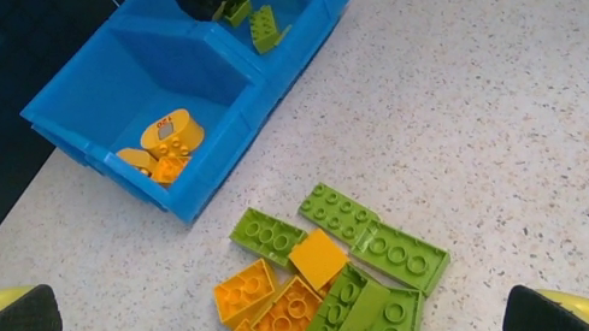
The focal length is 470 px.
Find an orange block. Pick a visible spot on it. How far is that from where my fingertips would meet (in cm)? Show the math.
Where the fingertips would meet: at (280, 313), depth: about 9.3 cm
Orange block: at (281, 325), depth: about 32.8 cm
Ahead = object depth - fingertip depth = 32.8 - 9.3 = 23.5 cm
Right of the fingertips: about 0.3 cm
Down from the fingertips: about 9.5 cm
Total distance = sqrt(ahead^2 + right^2 + down^2) = sqrt(23.5^2 + 0.3^2 + 9.5^2) = 25.3 cm
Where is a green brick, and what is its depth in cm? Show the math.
Location: (399, 255)
Edges: (363, 236), (440, 275)
Size in pixels = sqrt((440 - 363)^2 + (275 - 236)^2) = 86 px
Physical size: about 6.3 cm
Distance = focal length * physical size / size in pixels = 470 * 6.3 / 86 = 34.4 cm
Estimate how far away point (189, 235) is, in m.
0.447
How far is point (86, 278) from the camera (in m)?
0.476
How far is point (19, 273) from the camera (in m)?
0.530
